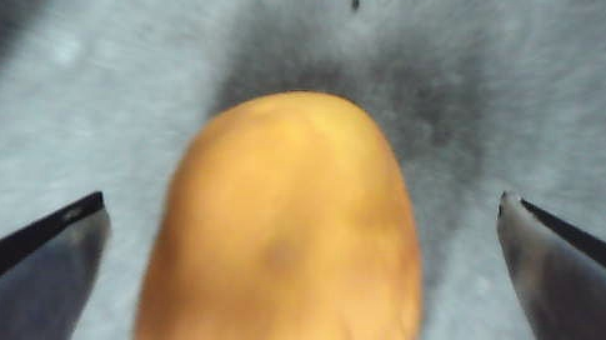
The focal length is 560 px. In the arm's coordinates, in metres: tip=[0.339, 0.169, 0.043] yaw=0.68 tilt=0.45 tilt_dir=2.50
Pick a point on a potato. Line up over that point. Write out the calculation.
Potato: pixel (284, 238)
Where the gripper would land: (304, 207)
Error right in the image ≈ 0.000 m
Error up in the image ≈ -0.001 m
Image right, in the arm's axes = (cos(yaw), sin(yaw)) = (cos(0.68), sin(0.68)) = (0.778, 0.629)
Image up, in the arm's axes = (-sin(yaw), cos(yaw)) = (-0.629, 0.778)
Move = error right · image right + error up · image up = 0.000 · (0.778, 0.629) + (-0.001) · (-0.629, 0.778) = (0.001, -0.001) m
New position = tip + move = (0.339, 0.169) + (0.001, -0.001) = (0.340, 0.168) m
Distance to move = √(0.001² + (-0.001)²) = 0.001 m
Lined up before moving (within 0.02 m)? 0.001 < 0.02, so yes
